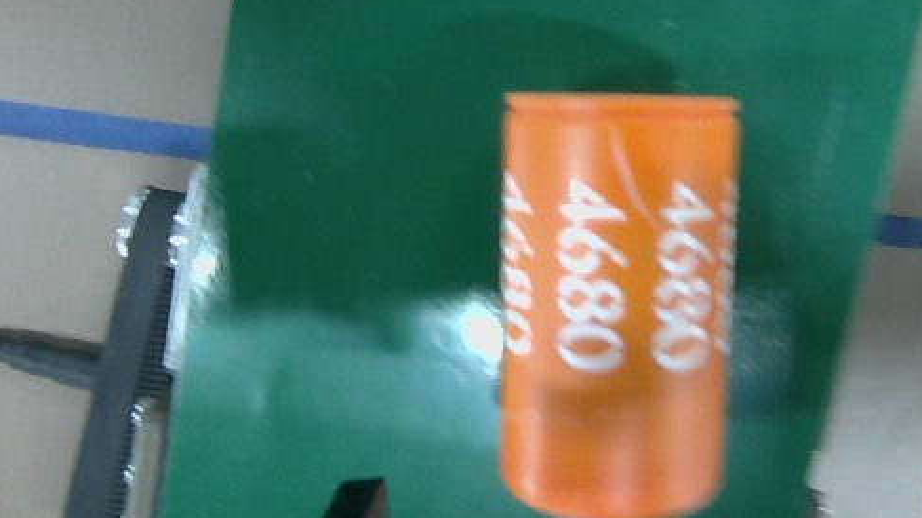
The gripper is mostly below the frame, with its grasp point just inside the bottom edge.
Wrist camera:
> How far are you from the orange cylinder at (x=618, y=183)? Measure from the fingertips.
Looks like 57 millimetres.
